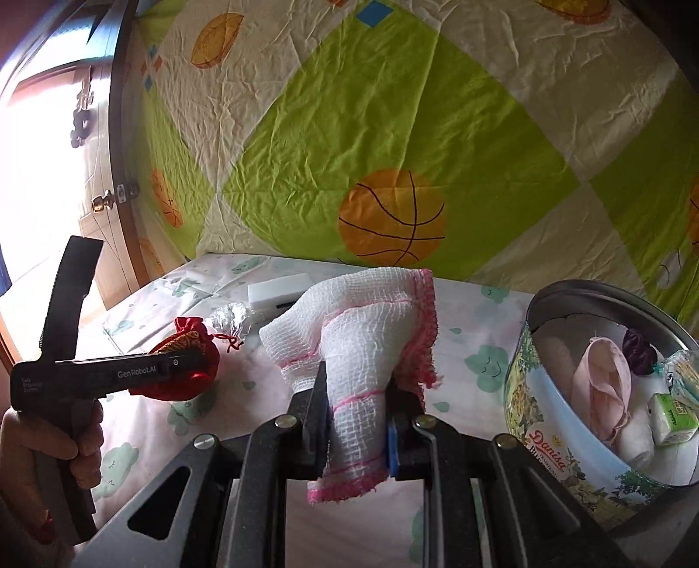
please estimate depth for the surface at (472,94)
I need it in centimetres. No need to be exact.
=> 21 cm.
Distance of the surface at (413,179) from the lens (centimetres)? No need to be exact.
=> Close to 29 cm.
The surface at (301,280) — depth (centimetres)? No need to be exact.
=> Somewhere near 34 cm.
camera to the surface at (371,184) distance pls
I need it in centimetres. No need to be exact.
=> It's about 31 cm away.
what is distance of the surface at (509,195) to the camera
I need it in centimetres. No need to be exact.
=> I'd estimate 26 cm.
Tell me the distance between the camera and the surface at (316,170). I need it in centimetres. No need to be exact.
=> I'd estimate 33 cm.
